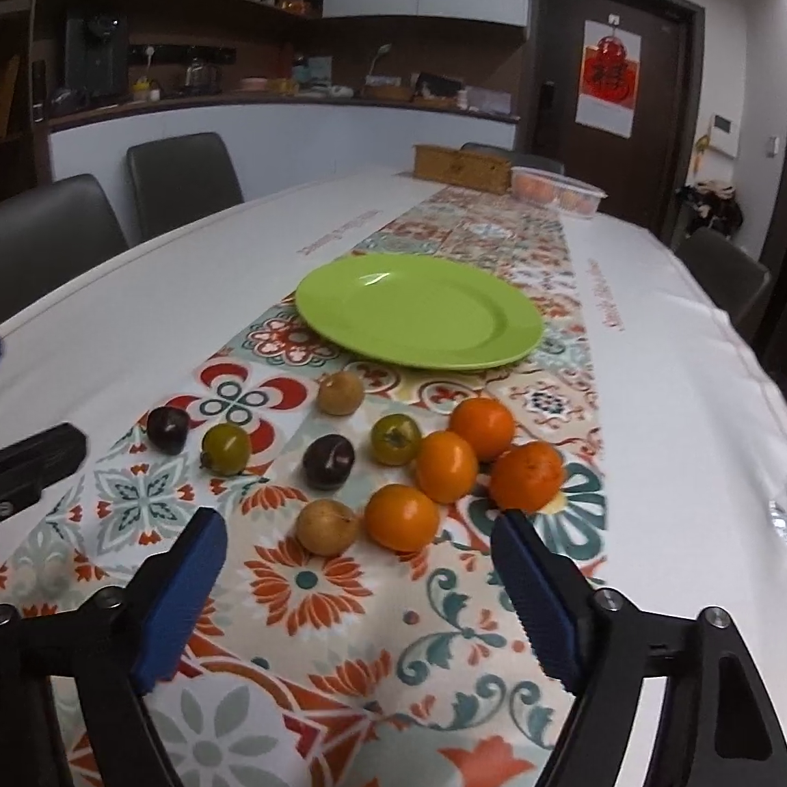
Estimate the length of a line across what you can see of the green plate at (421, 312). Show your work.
Actual size: about 21.6 cm
Edges: (296, 289), (542, 333)
Size in the image = sqrt((542 - 296)^2 + (333 - 289)^2) = 250 px
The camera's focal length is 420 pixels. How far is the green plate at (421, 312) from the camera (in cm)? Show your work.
Distance = focal length * actual size / size in the image = 420 * 21.6 / 250 = 36.3 cm
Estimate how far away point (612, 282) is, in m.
0.527
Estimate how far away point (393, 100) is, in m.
1.760
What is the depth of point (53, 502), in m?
0.191
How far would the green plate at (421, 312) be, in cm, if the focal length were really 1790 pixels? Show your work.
Distance = focal length * actual size / size in the image = 1790 * 21.6 / 250 = 154.7 cm
